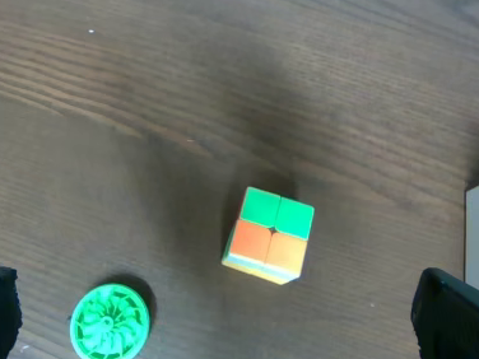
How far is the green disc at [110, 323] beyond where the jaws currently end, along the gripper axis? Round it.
0.12 metres
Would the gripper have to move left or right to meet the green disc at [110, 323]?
Left
